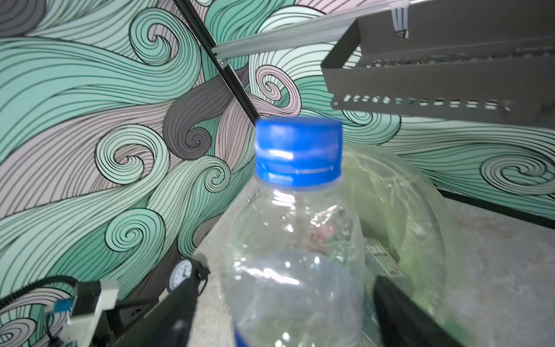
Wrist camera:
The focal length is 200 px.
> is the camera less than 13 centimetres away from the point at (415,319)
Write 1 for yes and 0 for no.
1
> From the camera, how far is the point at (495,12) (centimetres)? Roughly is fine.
About 21 centimetres.
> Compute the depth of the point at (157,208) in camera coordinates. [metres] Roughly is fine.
About 0.66 metres.
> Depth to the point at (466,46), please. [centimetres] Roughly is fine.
About 24 centimetres.
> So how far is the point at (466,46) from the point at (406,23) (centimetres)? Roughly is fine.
About 8 centimetres.
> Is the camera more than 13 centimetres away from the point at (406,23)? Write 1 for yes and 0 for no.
1
